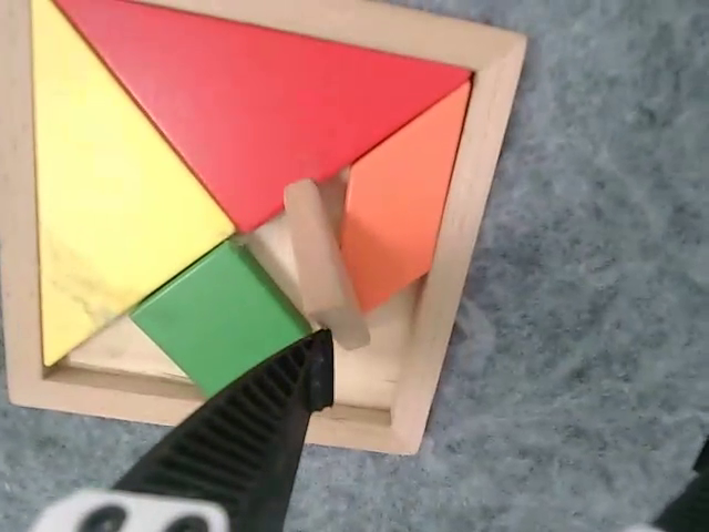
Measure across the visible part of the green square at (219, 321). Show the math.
True size ≈ 3.6 cm
Endpoints: (171, 359), (272, 282)
Size in pixels = √((272 - 171)² + (359 - 282)²) = 127 px
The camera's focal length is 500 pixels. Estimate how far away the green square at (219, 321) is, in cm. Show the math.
Distance from the camera = focal length × true size / size in pixels = 500 × 3.6 / 127 = 14.2 cm
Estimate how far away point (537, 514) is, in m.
0.174
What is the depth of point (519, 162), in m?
0.135
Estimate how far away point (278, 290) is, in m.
0.140
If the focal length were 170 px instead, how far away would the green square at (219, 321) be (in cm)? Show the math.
Distance from the camera = focal length × true size / size in pixels = 170 × 3.6 / 127 = 4.8 cm
